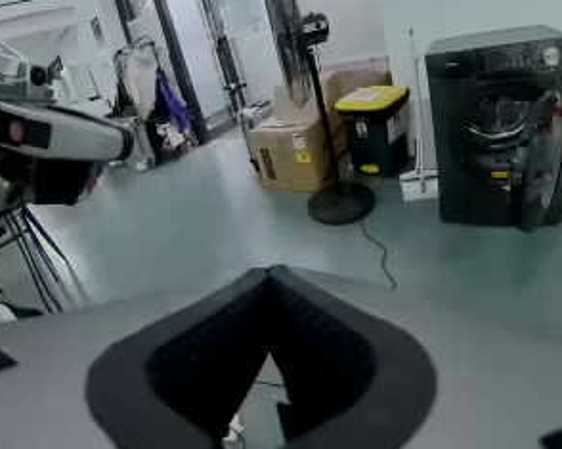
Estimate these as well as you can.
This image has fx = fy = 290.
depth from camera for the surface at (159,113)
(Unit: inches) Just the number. 121.8
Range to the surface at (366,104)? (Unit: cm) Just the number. 160.2
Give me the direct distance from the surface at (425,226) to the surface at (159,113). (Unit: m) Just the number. 3.042
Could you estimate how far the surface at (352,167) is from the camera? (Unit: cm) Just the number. 205.8
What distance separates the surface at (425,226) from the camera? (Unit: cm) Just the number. 145.4
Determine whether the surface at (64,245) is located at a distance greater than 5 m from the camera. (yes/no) No.
